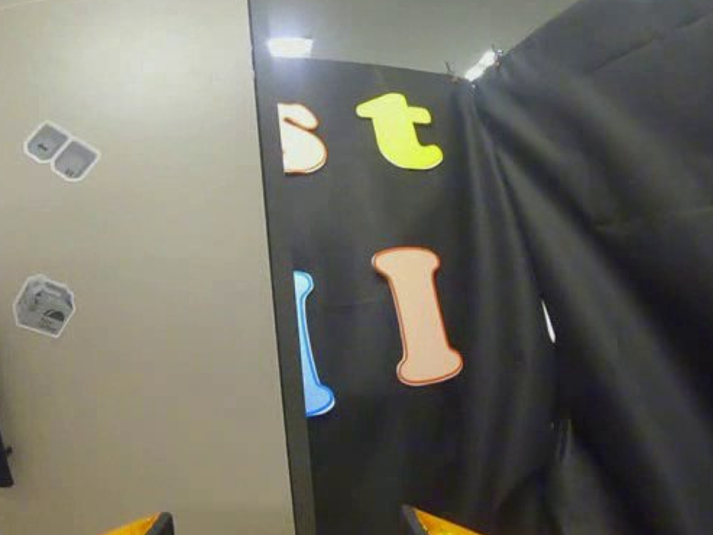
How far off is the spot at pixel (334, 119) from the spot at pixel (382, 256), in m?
0.383
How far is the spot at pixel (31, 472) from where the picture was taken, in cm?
23.6
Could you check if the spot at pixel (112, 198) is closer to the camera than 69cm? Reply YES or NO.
YES
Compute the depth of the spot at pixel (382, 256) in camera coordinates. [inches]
36.3
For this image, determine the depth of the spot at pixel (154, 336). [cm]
28.1
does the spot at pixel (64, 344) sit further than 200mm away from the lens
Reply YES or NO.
YES
